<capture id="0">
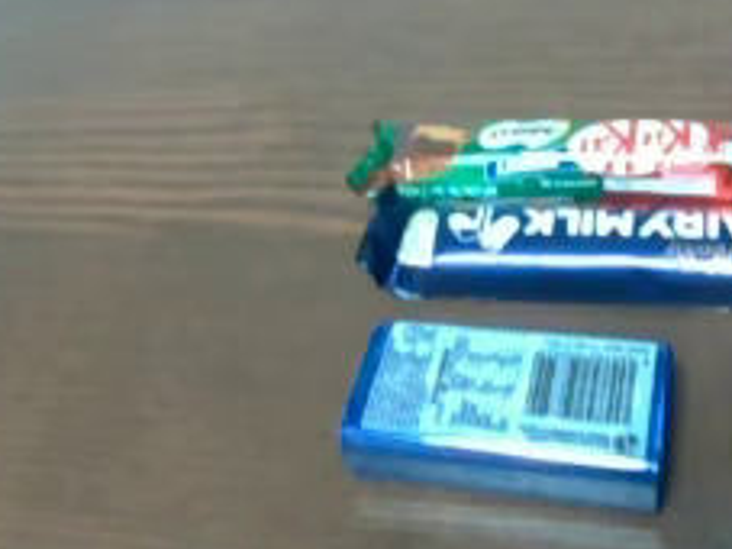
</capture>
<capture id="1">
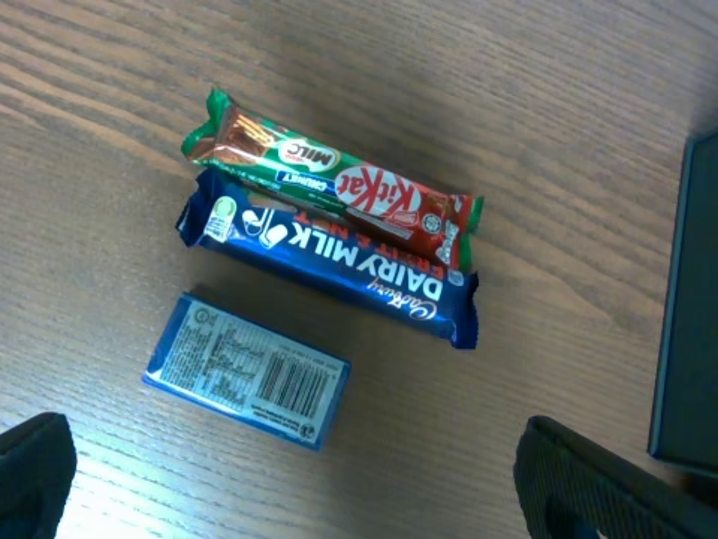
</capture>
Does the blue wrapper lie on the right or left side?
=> left
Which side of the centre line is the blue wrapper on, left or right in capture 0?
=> right
